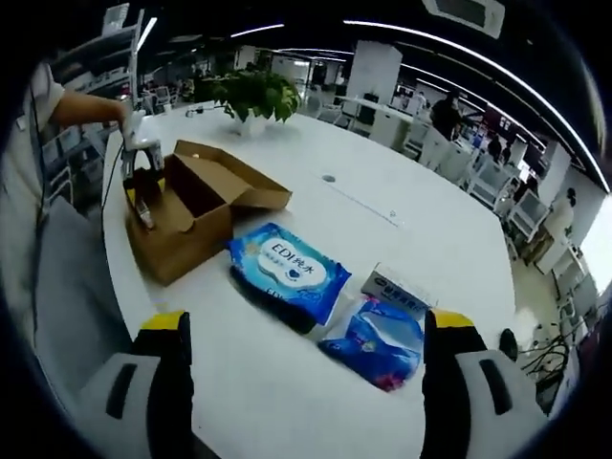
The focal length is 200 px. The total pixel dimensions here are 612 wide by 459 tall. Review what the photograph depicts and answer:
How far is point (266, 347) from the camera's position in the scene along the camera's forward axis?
233 millimetres

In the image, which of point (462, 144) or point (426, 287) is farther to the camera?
point (462, 144)

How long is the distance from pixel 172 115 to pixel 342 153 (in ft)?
4.376

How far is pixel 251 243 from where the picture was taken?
30.9 cm

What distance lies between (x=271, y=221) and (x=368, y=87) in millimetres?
5670

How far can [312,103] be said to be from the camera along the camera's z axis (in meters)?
4.662

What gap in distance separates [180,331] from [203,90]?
3625mm

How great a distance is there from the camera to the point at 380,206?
1.697ft

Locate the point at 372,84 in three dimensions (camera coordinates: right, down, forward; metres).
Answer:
(1.749, -3.796, 4.225)

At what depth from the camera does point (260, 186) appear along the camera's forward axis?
18.12 inches

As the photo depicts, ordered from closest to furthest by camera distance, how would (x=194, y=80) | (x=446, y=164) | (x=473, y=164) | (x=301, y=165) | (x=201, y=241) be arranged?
(x=201, y=241)
(x=301, y=165)
(x=473, y=164)
(x=446, y=164)
(x=194, y=80)

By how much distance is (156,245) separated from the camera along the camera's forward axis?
0.714 ft

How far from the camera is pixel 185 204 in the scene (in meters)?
0.407

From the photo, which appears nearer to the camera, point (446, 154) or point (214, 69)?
point (446, 154)

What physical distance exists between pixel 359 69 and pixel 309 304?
6.017m

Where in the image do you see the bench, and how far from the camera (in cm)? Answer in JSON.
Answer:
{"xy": [402, 240], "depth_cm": 43.0}

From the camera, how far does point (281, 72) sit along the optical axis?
4.777 metres

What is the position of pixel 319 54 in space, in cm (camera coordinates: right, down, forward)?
(37.4, -501.8, 431.7)
